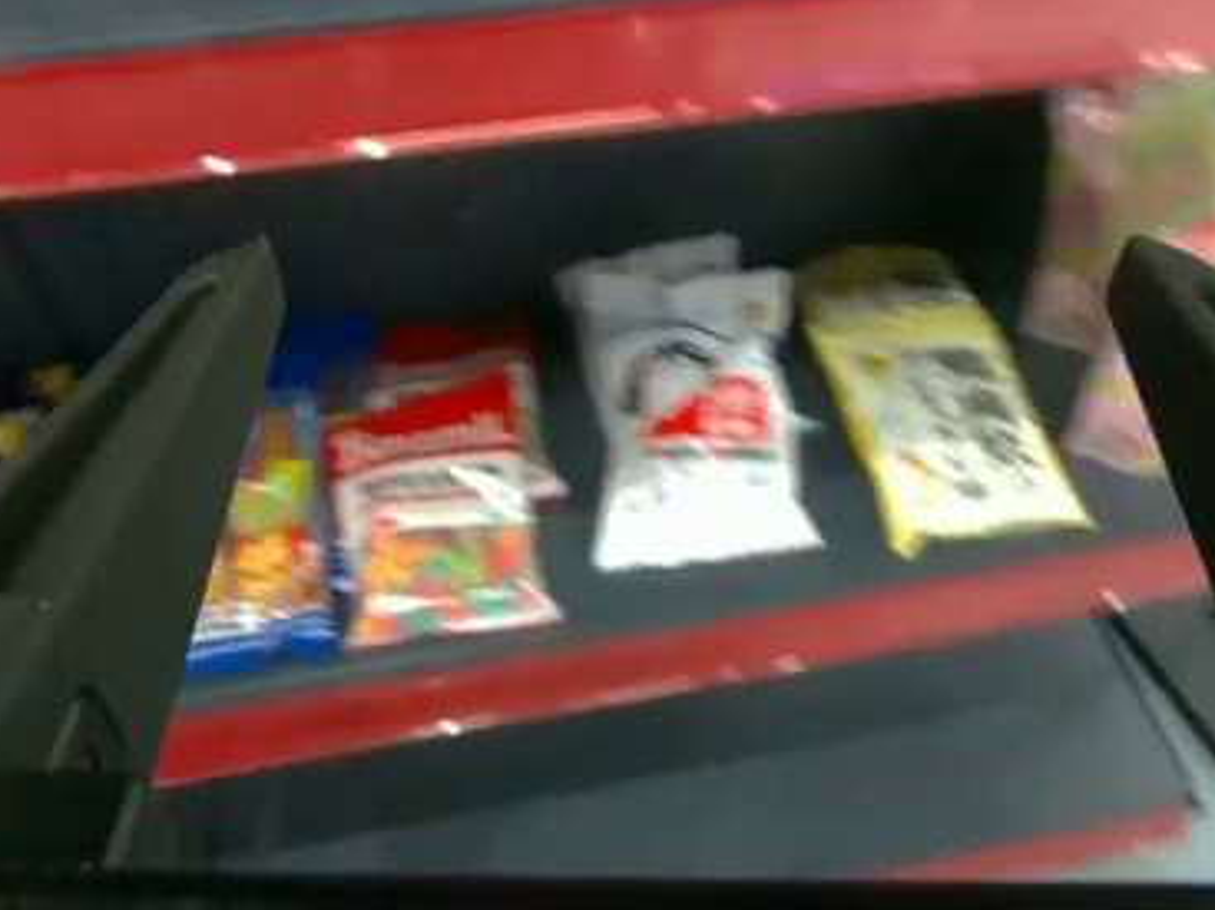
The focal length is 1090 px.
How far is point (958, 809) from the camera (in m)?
1.036
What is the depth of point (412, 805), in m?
1.035
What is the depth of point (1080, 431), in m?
0.761
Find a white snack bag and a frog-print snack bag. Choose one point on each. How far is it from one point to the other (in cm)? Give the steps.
White snack bag: at (686, 319), depth ≈ 76.0 cm
Frog-print snack bag: at (945, 428), depth ≈ 76.6 cm
Offset in the image plane ≈ 19.9 cm
Depth offset = 76.6 - 76.0 = 0.6 cm
Distance = √(offset in the image plane² + depth offset²) = √(19.9² + 0.6²) = 19.9 cm
